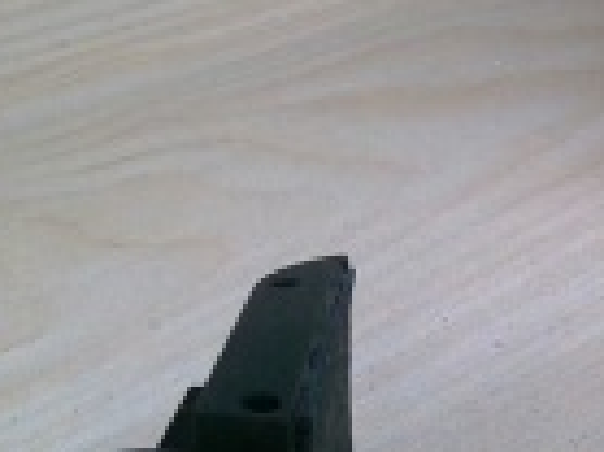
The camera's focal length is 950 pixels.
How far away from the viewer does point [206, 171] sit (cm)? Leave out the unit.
18.4
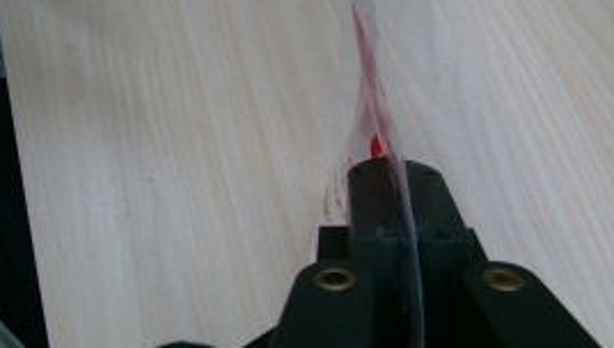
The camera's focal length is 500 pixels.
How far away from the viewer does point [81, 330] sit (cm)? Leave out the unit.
26.6
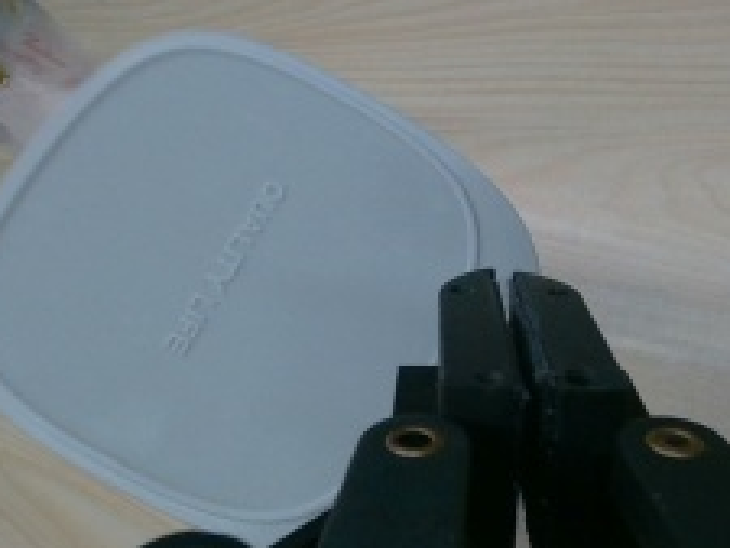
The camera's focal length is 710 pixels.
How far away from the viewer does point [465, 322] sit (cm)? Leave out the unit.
9.0
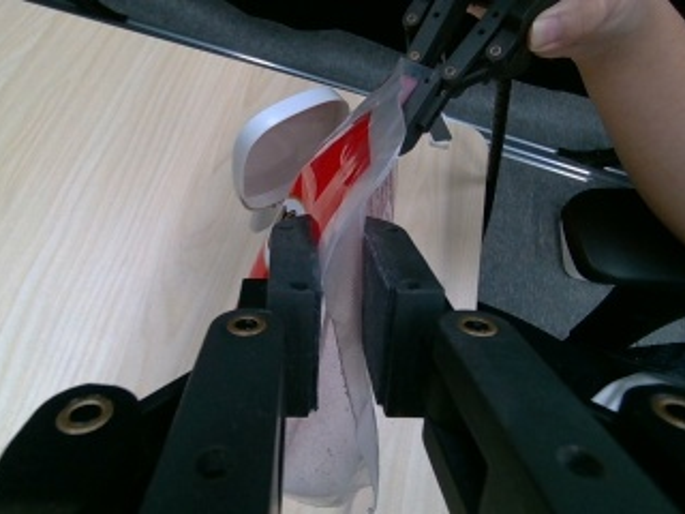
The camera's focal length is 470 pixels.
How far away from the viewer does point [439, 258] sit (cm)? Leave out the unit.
43.3
